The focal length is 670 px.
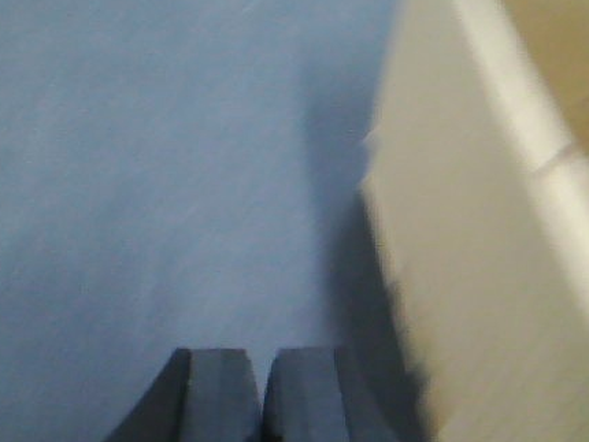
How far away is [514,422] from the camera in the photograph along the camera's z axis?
260 mm

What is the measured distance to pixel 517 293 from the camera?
0.250m

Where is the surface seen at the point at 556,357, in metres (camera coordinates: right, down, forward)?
(0.084, 0.044, 0.226)

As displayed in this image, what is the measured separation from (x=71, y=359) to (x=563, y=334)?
0.266 m

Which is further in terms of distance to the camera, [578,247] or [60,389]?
[60,389]

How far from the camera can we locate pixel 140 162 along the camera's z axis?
0.477m

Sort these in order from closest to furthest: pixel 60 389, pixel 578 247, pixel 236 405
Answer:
pixel 236 405 → pixel 578 247 → pixel 60 389

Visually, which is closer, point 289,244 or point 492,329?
point 492,329

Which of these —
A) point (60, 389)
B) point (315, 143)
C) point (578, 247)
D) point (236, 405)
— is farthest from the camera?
point (315, 143)

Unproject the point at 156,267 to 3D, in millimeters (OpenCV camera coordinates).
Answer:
(-87, 30, 424)

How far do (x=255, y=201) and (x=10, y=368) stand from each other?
0.188m

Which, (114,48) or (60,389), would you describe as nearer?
(60,389)

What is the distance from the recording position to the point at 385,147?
1.395 ft

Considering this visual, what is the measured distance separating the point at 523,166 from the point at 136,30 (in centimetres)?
42.0

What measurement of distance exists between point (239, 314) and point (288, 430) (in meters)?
0.326

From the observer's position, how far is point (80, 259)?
0.421 metres

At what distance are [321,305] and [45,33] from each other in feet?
1.109

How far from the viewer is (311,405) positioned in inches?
3.65

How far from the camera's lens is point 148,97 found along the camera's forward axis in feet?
1.704

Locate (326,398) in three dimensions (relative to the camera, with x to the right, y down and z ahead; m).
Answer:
(0.004, 0.024, 0.094)

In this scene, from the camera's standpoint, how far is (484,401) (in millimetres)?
289

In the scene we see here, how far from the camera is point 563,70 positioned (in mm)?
420

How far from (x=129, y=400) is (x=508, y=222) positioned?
0.226 metres
